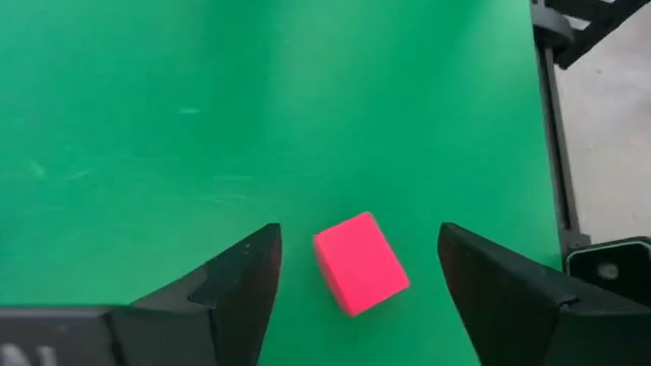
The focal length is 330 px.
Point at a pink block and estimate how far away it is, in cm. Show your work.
Pixel: (361, 263)
Opposite edges: (337, 226), (379, 302)
Span in the image = sqrt((379 - 337)**2 + (302 - 226)**2) = 87 px
Physical span ~ 3.8 cm
Distance from the camera = focal length * physical span / span in the image = 330 * 3.8 / 87 = 14.4 cm
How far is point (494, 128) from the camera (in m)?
0.220
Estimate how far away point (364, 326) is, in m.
0.159
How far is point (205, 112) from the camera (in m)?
0.194
